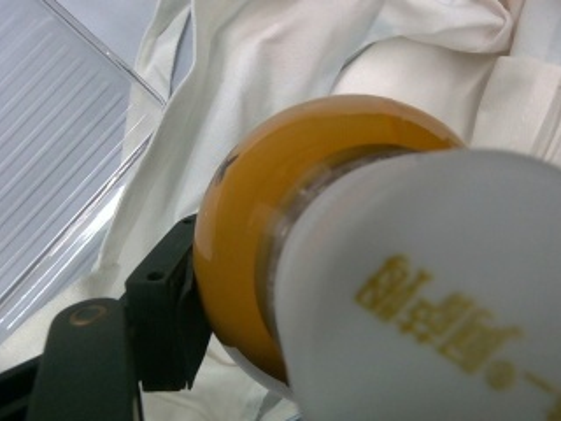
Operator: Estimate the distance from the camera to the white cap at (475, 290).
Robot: 4.9 cm.
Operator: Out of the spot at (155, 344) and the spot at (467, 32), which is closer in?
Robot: The spot at (155, 344).
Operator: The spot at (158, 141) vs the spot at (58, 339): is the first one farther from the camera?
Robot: Yes.
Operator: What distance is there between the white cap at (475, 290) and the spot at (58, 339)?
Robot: 7.2 cm.
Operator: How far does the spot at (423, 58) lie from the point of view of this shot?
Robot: 25.5 cm.
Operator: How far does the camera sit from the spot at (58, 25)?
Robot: 23.8 cm.
